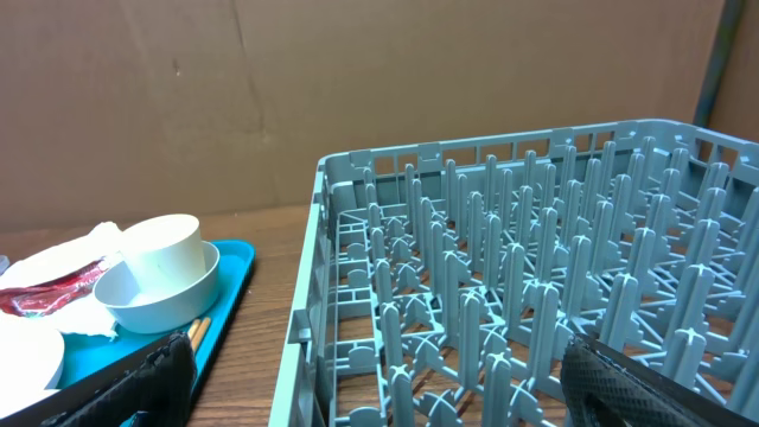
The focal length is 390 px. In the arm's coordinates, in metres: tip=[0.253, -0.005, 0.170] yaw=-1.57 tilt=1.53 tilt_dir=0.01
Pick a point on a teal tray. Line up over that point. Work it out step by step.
Teal tray: at (93, 351)
Where the gripper would land: below the image
Error right in the image ≈ -0.291 m
Error up in the image ≈ 0.192 m
Image right, in the arm's axes = (cos(yaw), sin(yaw)) = (cos(-1.57), sin(-1.57)) = (0.001, -1.000)
Image up, in the arm's axes = (-sin(yaw), cos(yaw)) = (1.000, 0.001)
Move = error right × image right + error up × image up = -0.291 × (0.001, -1.000) + 0.192 × (1.000, 0.001) = (0.192, 0.291) m
New position = tip + move = (0.253, -0.005) + (0.192, 0.291) = (0.445, 0.286) m
Distance to move = √(0.192² + 0.291²) = 0.349 m
Lined up before moving (within 0.02 m)? 0.349 ≥ 0.02, so no
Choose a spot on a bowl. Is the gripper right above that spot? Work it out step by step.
Bowl: at (151, 312)
Where the gripper would land: below the image
Error right in the image ≈ -0.226 m
Error up in the image ≈ 0.202 m
Image right, in the arm's axes = (cos(yaw), sin(yaw)) = (cos(-1.57), sin(-1.57)) = (0.001, -1.000)
Image up, in the arm's axes = (-sin(yaw), cos(yaw)) = (1.000, 0.001)
Move = error right × image right + error up × image up = -0.226 × (0.001, -1.000) + 0.202 × (1.000, 0.001) = (0.202, 0.226) m
New position = tip + move = (0.253, -0.005) + (0.202, 0.226) = (0.455, 0.221) m
Distance to move = √(0.202² + 0.226²) = 0.303 m
Lined up (within 0.02 m)? 0.303 ≥ 0.02, so no
